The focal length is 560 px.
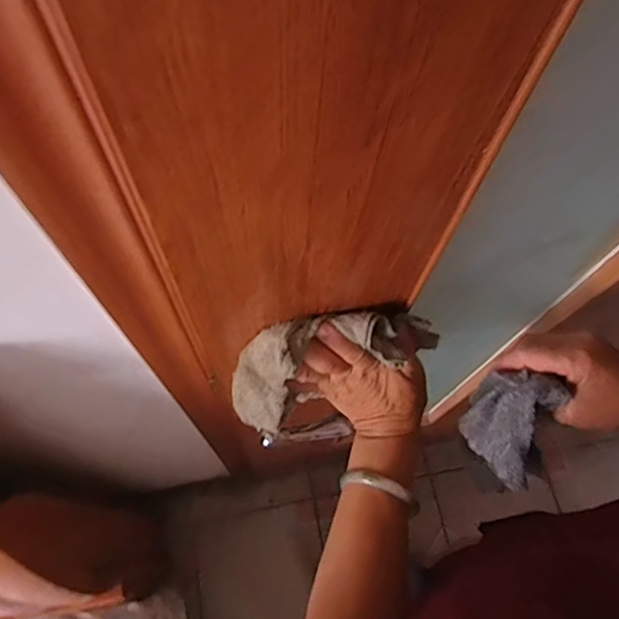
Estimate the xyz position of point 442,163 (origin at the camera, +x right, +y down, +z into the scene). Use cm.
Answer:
(6.2, -6.8, 26.4)

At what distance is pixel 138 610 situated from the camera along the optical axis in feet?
2.984

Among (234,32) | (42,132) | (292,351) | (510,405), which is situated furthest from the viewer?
(510,405)

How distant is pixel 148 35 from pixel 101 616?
3.096ft

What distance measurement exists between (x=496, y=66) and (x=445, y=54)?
2.4 centimetres

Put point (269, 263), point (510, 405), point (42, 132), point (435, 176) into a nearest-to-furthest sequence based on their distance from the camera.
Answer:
point (42, 132)
point (435, 176)
point (269, 263)
point (510, 405)

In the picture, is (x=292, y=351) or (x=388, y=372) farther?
(x=388, y=372)

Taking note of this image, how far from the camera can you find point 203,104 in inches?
7.64

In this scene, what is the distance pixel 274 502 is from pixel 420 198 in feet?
4.126

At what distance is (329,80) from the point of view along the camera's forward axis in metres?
0.198

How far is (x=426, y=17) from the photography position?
0.597ft

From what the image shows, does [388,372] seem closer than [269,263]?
No

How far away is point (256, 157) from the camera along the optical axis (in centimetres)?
22.8

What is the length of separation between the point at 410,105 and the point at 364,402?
306 mm

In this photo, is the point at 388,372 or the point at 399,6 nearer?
the point at 399,6

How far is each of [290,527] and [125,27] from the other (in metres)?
1.387

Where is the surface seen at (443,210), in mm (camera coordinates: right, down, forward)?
(73, -54, 305)

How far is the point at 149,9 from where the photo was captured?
157 mm

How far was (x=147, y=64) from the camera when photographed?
0.174 m

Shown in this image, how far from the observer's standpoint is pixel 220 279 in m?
0.321

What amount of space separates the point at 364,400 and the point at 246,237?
238 millimetres

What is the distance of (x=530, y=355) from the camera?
0.462 metres

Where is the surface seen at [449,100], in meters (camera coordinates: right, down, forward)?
(0.055, -0.082, 0.221)
